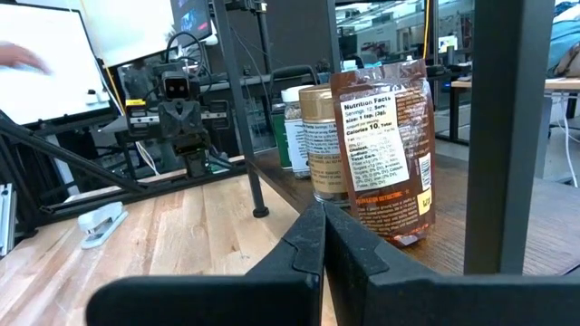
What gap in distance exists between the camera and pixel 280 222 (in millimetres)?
505

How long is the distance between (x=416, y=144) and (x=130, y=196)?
68.7cm

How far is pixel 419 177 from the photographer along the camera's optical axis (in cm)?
21.3

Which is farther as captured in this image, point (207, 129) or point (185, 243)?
point (207, 129)

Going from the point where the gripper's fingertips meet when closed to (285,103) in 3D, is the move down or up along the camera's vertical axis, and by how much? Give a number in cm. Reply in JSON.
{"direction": "up", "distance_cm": 9.0}

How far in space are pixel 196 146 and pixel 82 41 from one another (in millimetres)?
2746

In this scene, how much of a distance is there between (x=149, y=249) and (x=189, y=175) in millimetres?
279

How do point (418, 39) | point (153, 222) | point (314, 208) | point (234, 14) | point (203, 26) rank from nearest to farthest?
point (314, 208) < point (153, 222) < point (203, 26) < point (234, 14) < point (418, 39)

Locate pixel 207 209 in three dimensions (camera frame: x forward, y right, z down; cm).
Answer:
(59.6, -17.9, 9.0)

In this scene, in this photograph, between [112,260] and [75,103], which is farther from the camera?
[75,103]

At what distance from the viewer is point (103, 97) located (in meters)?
2.71

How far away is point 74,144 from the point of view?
2.78m

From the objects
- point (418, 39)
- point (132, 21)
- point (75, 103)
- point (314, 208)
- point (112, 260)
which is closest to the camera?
point (314, 208)

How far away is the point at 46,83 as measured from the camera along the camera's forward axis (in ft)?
7.69

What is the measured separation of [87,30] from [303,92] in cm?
336.3

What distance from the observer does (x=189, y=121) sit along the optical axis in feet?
1.76

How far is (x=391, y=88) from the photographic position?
201 mm

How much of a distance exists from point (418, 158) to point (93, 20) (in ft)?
11.41

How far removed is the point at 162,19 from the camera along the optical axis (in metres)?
3.01

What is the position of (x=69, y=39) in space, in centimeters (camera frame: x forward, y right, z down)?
(251.6, -196.7, -109.3)

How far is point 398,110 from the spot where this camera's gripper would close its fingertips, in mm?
125

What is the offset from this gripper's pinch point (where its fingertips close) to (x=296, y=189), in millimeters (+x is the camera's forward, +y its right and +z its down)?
(224, -10, 9)

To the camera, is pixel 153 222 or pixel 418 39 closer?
pixel 153 222

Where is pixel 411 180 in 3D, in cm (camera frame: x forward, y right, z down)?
(21.2, 8.4, 1.1)

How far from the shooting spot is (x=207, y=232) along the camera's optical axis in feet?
1.67

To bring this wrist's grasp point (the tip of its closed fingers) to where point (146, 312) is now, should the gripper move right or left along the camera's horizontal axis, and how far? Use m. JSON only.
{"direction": "left", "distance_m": 0.029}

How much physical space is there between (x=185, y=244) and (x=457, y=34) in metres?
4.97
